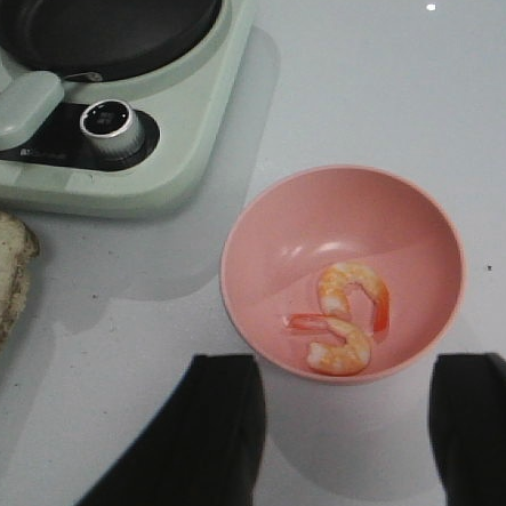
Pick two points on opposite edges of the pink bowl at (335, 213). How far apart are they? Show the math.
True size ≈ 12.9 cm
Edge pixels: (275, 362), (409, 183)
Size in pixels = √((409 - 275)² + (362 - 183)²) = 224 px
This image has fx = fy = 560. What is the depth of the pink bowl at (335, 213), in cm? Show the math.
Depth = focal length × true size / size in pixels = 560 × 12.9 / 224 = 32.2 cm
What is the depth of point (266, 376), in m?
0.338
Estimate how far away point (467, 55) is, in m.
0.473
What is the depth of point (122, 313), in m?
0.360
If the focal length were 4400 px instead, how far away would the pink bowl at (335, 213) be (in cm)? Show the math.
Depth = focal length × true size / size in pixels = 4400 × 12.9 / 224 = 253.4 cm
